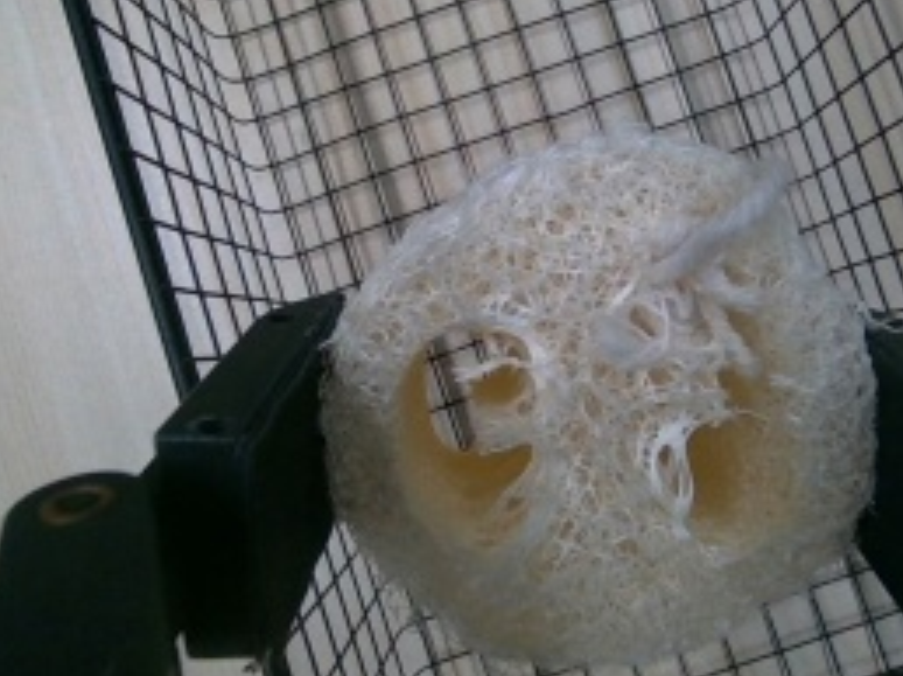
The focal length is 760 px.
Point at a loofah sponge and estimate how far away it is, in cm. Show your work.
Pixel: (600, 390)
Edge pixels: (359, 536), (831, 282)
Size in the image = √((831 − 359)² + (536 − 282)²) = 536 px
Actual size ≈ 5.5 cm
Distance = focal length × actual size / size in the image = 760 × 5.5 / 536 = 7.8 cm
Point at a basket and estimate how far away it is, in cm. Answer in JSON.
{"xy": [358, 33], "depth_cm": 21.4}
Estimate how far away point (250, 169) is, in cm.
21.2
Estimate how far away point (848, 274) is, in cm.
20.6
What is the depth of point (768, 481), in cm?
7.4
